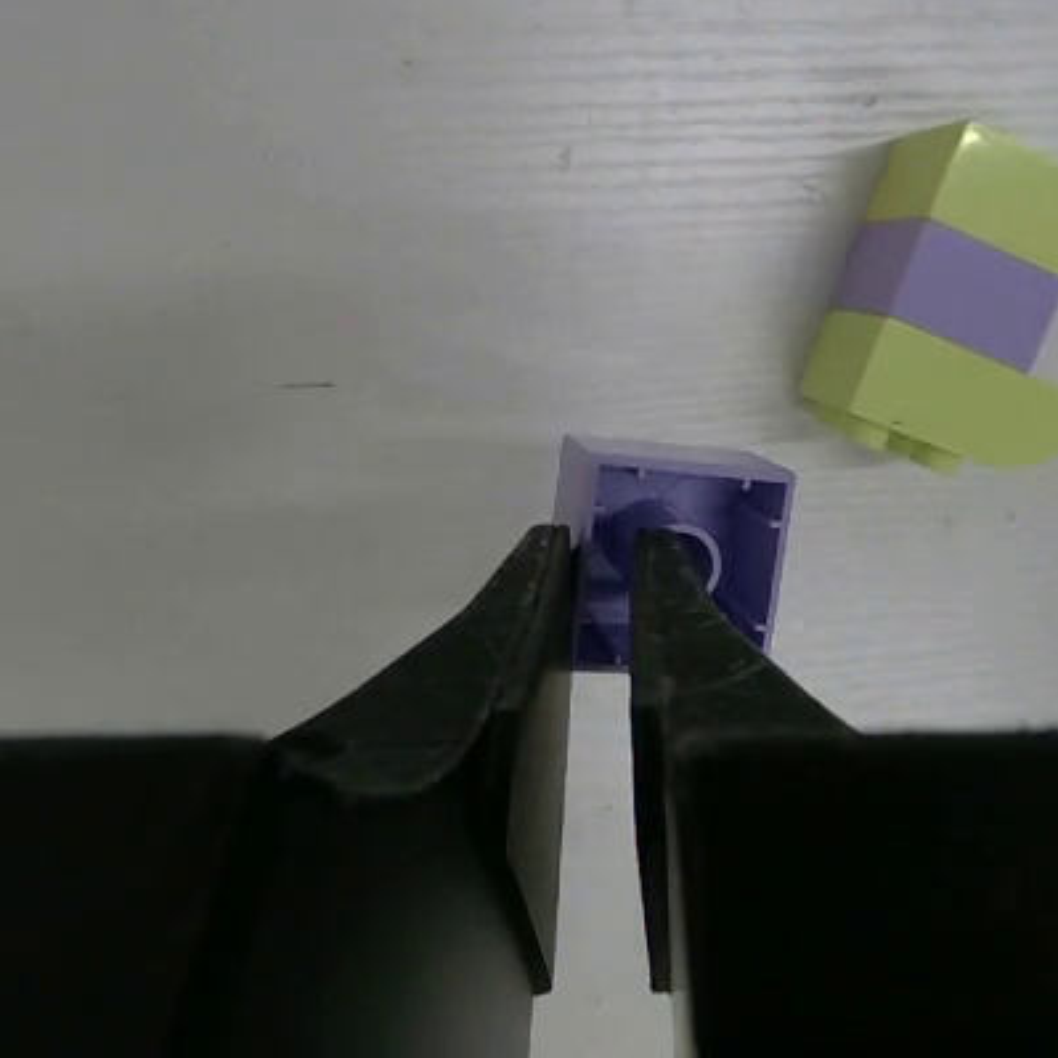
The longest side of the purple lego at (918, 274) is approximately 4.2 cm.
The span of the purple lego at (918, 274) from edge to edge is 1.9 cm.
